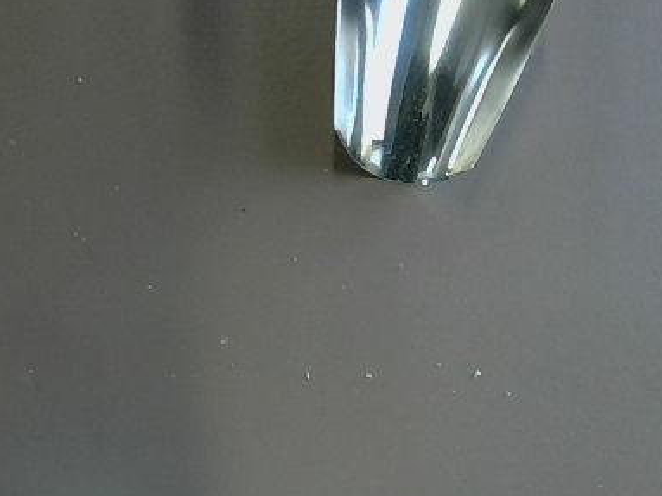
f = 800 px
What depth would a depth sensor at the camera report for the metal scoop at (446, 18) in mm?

I'd estimate 364 mm.

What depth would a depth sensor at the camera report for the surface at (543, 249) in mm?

I'd estimate 381 mm.

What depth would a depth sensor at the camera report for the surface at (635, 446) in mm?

I'd estimate 377 mm.

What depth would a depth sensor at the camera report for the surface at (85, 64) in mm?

I'd estimate 379 mm.

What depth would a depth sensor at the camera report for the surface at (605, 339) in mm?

I'd estimate 379 mm.

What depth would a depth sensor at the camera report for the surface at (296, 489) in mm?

I'd estimate 370 mm.

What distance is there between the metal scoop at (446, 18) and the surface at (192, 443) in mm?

Estimated: 227 mm.

